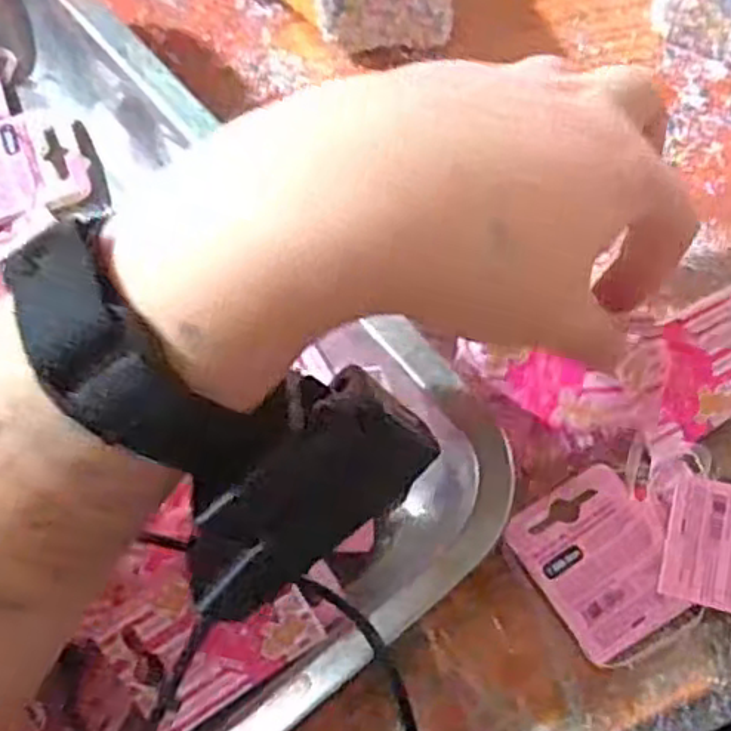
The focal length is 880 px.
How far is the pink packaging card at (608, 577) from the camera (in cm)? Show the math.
Edges: (553, 490), (657, 634)
Real size ≈ 6.3 cm
Apparent size = √((657 − 553)² + (634 − 490)²) = 178 px
Distance from the camera = focal length × real size ÷ apparent size = 880 × 6.3 ÷ 178 = 31.1 cm
